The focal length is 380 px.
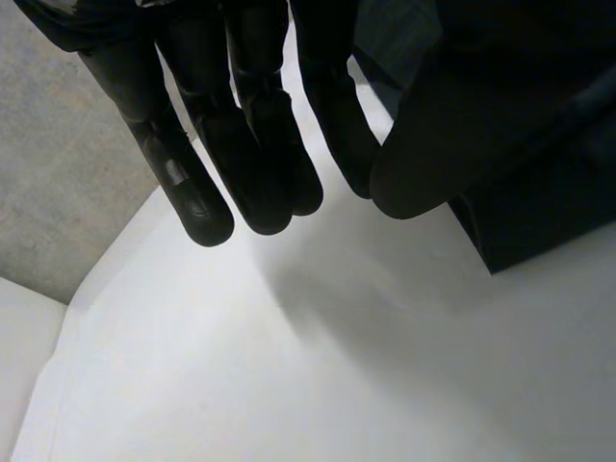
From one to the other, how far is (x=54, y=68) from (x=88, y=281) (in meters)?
0.284

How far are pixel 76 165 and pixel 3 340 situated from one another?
0.234m

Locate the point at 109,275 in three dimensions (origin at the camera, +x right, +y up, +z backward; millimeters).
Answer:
(-248, -52, -467)

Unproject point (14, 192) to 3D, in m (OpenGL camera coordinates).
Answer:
(-0.388, 0.054, -0.493)

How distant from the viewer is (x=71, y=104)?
0.484 m

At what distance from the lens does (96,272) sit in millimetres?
524

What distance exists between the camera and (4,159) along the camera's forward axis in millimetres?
476

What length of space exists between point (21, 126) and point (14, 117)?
0.038 ft

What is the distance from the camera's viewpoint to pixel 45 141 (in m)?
0.487

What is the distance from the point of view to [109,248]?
0.552 metres

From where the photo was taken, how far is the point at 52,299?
21.38 inches

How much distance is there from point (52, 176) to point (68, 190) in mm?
25

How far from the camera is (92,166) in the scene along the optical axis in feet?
1.700

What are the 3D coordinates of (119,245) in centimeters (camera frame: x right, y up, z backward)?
(-25.7, -1.6, -51.1)

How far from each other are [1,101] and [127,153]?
5.80 inches

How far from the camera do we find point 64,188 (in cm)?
51.4

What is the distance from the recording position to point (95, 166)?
0.520 m

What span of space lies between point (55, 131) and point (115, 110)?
0.257ft
